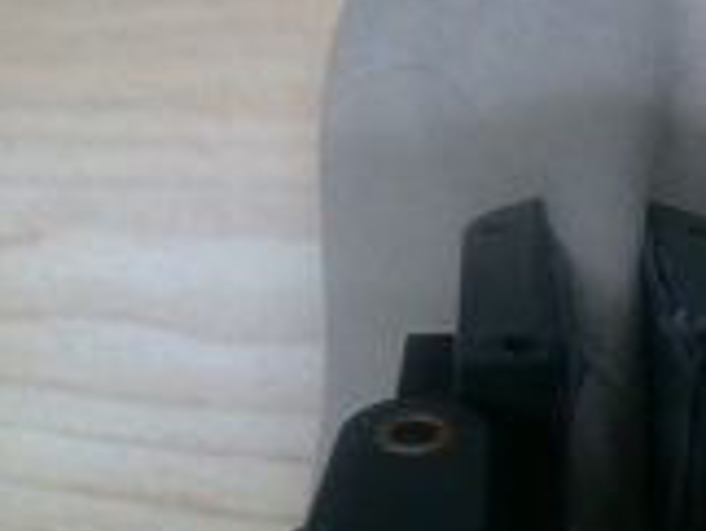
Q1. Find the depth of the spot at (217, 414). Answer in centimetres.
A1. Maybe 16.0 cm.

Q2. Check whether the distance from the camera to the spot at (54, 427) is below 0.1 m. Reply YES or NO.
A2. NO

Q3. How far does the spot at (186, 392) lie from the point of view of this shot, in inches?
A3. 6.4 in.

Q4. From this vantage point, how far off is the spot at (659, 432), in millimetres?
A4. 85 mm.

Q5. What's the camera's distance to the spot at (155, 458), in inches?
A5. About 6.3 in from the camera.

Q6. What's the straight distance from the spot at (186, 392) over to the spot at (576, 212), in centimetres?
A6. My estimate is 8.0 cm.

